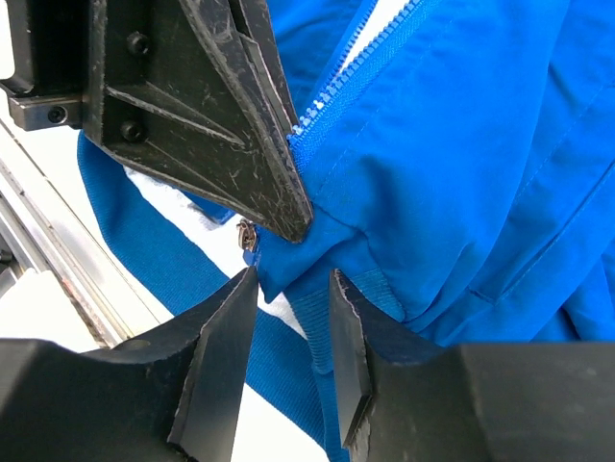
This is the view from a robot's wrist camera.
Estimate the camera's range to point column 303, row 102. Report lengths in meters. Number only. 0.242
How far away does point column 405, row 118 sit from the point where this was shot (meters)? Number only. 0.137
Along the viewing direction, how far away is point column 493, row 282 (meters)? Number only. 0.160
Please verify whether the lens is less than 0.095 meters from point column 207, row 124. No.
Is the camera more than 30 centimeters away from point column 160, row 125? No.
